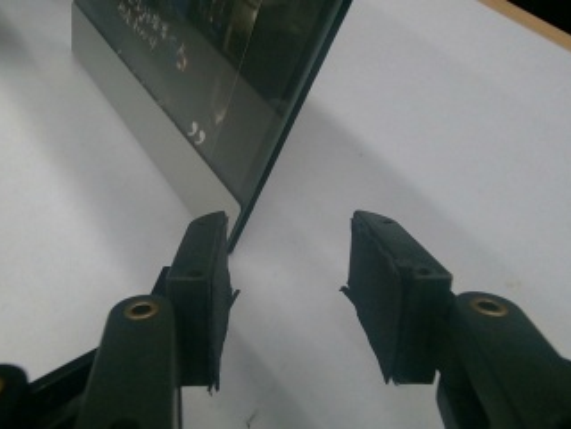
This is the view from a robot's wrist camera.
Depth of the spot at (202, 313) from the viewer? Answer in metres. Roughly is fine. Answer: 0.07
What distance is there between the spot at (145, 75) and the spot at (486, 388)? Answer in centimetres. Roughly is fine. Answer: 16
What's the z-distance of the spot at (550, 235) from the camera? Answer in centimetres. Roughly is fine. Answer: 21
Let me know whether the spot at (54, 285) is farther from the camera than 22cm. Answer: no
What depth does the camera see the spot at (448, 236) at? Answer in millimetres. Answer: 191
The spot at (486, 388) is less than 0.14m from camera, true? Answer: yes
